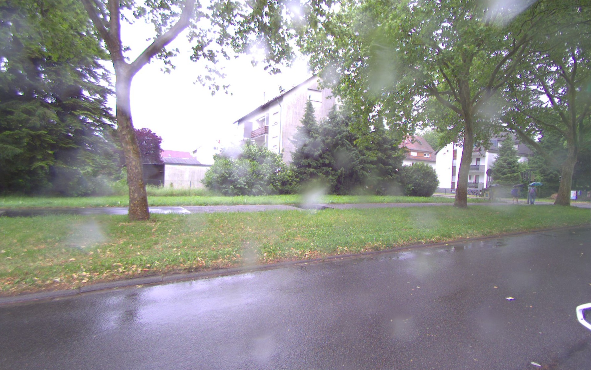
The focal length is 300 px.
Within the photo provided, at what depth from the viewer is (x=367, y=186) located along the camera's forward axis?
33.0m

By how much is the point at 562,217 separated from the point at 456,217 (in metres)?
6.22

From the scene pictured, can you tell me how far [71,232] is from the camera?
6431mm

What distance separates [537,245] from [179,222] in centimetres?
921

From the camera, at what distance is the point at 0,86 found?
15.9 metres

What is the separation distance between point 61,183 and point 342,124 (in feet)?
79.5

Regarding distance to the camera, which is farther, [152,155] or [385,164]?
[152,155]

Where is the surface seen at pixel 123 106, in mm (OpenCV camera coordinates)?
(-4384, -1948, 7626)

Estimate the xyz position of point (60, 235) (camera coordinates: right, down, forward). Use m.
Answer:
(-4.78, 0.93, 6.11)

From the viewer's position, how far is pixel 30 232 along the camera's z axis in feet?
20.3

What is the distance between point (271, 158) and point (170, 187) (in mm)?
8931

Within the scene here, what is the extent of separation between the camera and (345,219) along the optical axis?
33.0ft

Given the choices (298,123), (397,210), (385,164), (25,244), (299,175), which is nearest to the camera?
(25,244)

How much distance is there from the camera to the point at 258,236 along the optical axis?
6.96m

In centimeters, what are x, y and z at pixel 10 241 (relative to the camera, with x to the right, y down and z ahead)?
(-526, 95, 554)

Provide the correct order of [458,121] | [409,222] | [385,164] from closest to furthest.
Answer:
1. [409,222]
2. [458,121]
3. [385,164]

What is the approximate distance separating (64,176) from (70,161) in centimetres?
102

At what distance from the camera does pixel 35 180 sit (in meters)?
18.5

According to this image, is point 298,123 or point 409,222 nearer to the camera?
point 409,222

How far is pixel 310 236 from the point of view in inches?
281

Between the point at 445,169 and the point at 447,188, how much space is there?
3407 mm

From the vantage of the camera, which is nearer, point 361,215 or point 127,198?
point 127,198

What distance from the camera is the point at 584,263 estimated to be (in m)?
6.20
